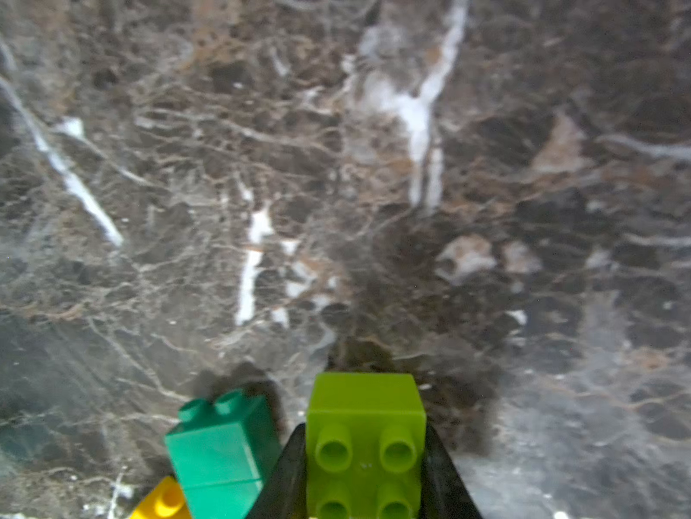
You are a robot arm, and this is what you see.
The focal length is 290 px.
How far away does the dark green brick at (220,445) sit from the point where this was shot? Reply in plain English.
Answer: About 0.096 meters from the camera.
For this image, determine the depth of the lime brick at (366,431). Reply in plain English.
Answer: Somewhere near 0.076 meters.
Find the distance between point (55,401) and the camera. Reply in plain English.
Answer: Roughly 0.134 meters.
